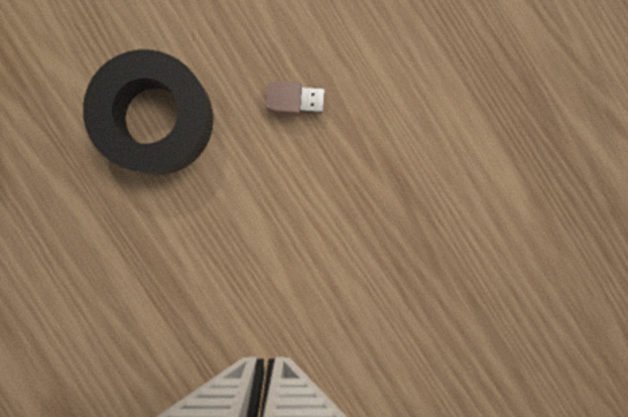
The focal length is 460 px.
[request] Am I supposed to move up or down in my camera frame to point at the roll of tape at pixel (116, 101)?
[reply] up
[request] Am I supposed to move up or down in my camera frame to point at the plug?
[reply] up
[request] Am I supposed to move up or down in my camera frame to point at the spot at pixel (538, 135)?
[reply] up
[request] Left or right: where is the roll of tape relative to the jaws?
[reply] left
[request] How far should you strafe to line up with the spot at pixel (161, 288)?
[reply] 7.0 cm to the left
